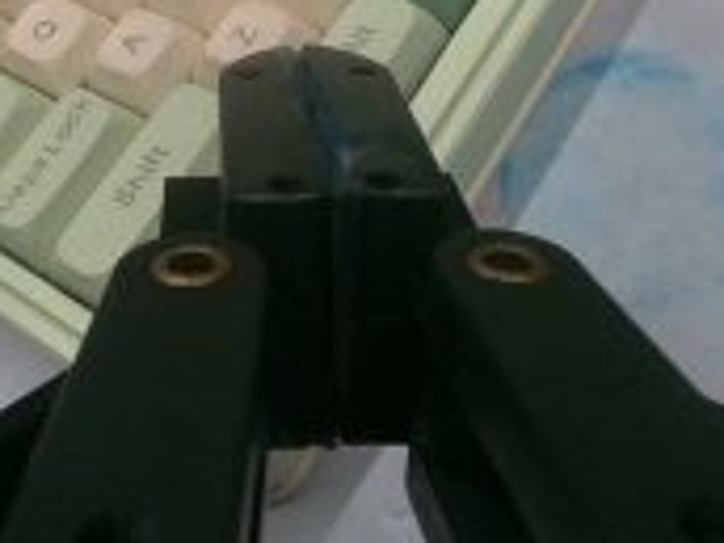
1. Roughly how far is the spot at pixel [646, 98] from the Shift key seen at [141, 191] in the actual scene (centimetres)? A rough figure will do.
9 centimeters
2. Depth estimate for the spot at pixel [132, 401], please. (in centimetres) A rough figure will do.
6 centimeters
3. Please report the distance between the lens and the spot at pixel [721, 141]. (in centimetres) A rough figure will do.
16 centimeters
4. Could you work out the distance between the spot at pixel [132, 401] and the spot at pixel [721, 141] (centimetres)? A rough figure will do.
13 centimeters
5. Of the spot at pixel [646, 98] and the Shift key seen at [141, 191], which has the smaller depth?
the Shift key seen at [141, 191]
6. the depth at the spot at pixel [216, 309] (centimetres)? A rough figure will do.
7 centimeters
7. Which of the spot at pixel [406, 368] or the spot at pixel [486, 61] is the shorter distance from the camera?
the spot at pixel [406, 368]
